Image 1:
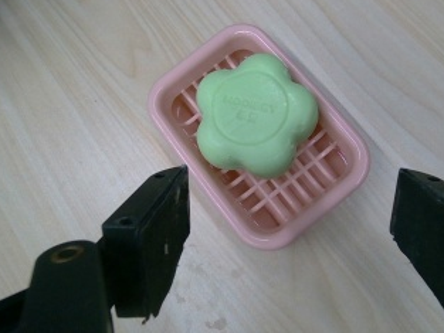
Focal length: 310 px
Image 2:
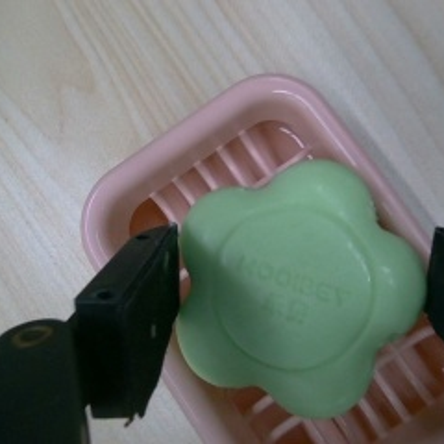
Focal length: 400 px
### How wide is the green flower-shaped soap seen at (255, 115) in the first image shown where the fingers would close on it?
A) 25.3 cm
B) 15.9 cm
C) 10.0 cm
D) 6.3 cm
D

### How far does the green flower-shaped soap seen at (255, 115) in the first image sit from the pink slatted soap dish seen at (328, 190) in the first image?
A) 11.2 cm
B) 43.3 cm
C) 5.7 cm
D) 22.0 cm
C

